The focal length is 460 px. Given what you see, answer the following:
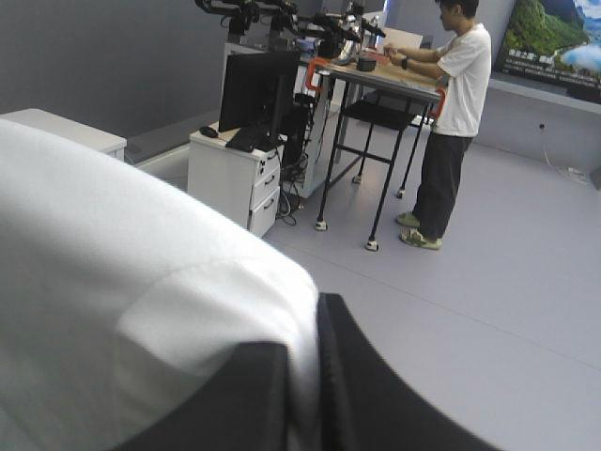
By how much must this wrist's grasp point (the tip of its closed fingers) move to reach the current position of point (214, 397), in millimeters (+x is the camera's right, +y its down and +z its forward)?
(-15, -2, -49)

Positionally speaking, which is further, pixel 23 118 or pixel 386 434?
pixel 23 118

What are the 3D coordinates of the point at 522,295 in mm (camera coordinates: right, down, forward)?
(1272, 526, 2672)

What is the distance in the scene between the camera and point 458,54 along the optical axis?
241.3cm

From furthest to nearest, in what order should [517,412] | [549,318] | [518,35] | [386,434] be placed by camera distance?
[518,35] > [549,318] > [517,412] > [386,434]

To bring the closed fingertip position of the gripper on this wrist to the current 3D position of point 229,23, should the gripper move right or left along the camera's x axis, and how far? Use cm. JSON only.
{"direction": "left", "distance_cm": 43.9}

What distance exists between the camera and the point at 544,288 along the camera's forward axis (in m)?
2.772

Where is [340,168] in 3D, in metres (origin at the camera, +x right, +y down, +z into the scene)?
(0.304, -0.261, 3.473)

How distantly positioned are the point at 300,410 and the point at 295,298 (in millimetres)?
23

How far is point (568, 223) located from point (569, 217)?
0.408ft

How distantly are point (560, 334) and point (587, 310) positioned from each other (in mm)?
385

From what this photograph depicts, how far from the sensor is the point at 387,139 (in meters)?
4.224

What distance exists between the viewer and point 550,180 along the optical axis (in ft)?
14.773

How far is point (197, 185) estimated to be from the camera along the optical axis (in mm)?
2491

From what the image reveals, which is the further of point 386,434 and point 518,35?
point 518,35

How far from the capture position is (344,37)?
273.7 centimetres

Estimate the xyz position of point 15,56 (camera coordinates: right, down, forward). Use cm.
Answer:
(-137.0, -70.6, 225.6)

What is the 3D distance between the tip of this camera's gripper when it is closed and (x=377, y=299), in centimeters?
236.5

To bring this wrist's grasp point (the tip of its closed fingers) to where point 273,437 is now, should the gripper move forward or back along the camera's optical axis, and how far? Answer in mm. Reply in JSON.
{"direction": "back", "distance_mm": 61}

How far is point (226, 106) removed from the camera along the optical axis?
2.172 meters

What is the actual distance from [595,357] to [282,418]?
108.51 inches

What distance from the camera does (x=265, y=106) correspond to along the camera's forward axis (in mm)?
2388

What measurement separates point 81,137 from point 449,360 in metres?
1.942

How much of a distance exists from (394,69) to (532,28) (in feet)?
9.394

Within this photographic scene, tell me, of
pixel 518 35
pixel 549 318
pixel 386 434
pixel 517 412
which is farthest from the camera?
pixel 518 35

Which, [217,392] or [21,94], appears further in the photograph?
[21,94]

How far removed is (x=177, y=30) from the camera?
331.6 centimetres
